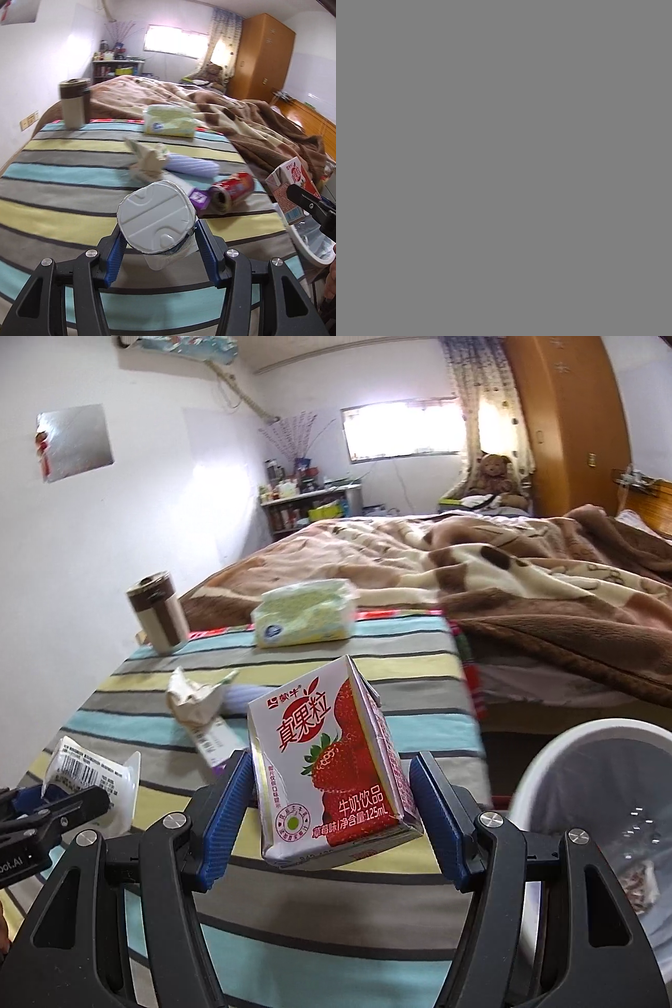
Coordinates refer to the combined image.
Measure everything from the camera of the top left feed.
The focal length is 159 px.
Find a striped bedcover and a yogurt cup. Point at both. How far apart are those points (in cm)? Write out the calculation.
Striped bedcover: at (48, 201), depth ~ 19.8 cm
Yogurt cup: at (155, 219), depth ~ 9.1 cm
Offset across the image ~ 17.3 cm
Depth offset = 19.8 - 9.1 = 10.7 cm
Distance = sqrt(offset across the image**2 + depth offset**2) = sqrt(17.3**2 + 10.7**2) = 20.3 cm
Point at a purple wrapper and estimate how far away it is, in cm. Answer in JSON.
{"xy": [199, 199], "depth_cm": 22.8}
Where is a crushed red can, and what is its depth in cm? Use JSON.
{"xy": [231, 190], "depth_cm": 21.5}
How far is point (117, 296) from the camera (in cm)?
13.2
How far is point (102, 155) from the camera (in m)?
0.30
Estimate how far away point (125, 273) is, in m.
0.15
